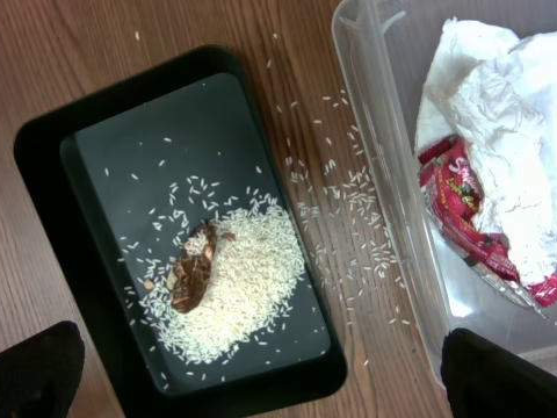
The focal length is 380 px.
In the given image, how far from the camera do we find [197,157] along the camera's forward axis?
0.30 m

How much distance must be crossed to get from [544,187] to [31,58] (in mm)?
401

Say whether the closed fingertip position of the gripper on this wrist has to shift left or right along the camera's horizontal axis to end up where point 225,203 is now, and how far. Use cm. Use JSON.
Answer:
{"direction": "left", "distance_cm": 3.9}

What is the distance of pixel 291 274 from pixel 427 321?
0.12 meters

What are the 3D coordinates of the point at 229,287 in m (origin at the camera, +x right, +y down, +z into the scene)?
(-0.041, 0.065, 0.313)

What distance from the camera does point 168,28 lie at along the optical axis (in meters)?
0.29

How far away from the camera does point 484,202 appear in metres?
0.27

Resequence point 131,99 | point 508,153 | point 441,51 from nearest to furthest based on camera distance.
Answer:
point 508,153
point 441,51
point 131,99

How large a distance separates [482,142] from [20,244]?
1.255ft

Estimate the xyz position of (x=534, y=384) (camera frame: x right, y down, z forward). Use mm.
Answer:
(45, 31, 67)

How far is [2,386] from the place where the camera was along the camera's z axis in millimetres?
65

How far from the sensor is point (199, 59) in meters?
0.27

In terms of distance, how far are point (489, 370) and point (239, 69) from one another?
0.803 ft

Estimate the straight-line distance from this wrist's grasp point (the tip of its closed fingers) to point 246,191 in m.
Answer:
0.22

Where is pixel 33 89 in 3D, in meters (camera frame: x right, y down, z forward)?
(-0.207, -0.100, 0.308)

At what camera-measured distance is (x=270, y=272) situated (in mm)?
311

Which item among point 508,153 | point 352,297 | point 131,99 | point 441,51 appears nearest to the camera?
point 508,153

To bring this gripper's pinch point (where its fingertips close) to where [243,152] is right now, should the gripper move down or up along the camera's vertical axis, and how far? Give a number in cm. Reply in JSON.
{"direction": "up", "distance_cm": 7.9}

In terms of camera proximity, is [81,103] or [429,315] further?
[429,315]

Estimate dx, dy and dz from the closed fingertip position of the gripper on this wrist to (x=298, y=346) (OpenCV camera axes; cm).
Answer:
(2.1, 8.4, 22.8)

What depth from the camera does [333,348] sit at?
321 mm

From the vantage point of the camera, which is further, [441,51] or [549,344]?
[549,344]

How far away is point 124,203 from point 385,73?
0.23 metres

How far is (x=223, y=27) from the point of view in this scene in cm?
29.0

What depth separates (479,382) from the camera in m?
0.08

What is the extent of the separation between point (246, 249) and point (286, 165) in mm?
75

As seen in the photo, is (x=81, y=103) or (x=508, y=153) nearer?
(x=508, y=153)
